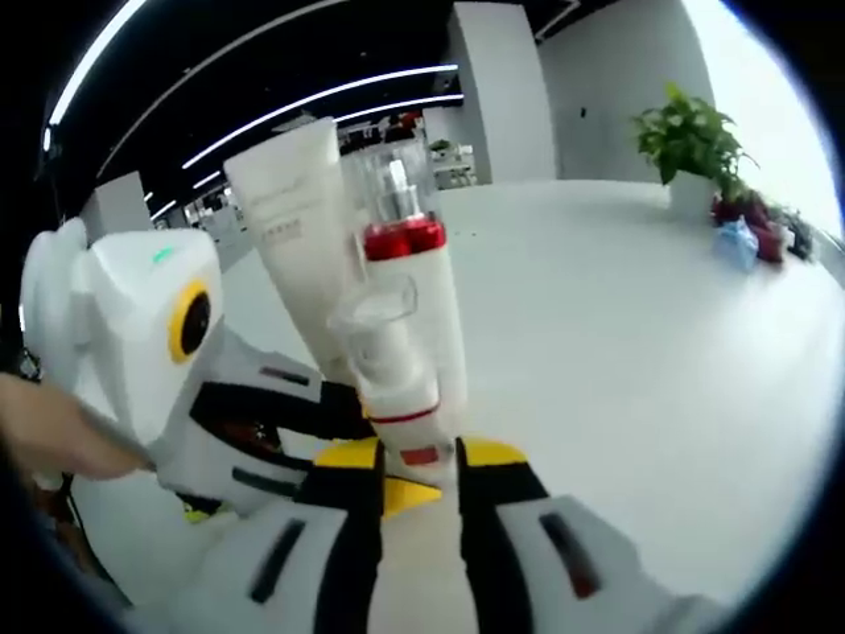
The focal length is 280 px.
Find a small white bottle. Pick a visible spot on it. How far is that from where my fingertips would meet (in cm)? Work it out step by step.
Where the fingertips would meet: at (442, 427), depth ≈ 12.8 cm
Small white bottle: at (394, 375), depth ≈ 8.9 cm
Ahead = object depth - fingertip depth = 8.9 - 12.8 = -3.9 cm
Right of the fingertips ≈ -2.0 cm
Down from the fingertips ≈ -3.5 cm
Distance = √(ahead² + right² + down²) = √((-3.9)² + (-2.0)² + (-3.5)²) = 5.6 cm
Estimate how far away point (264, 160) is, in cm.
9.7
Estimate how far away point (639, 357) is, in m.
0.175
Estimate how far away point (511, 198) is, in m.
0.686
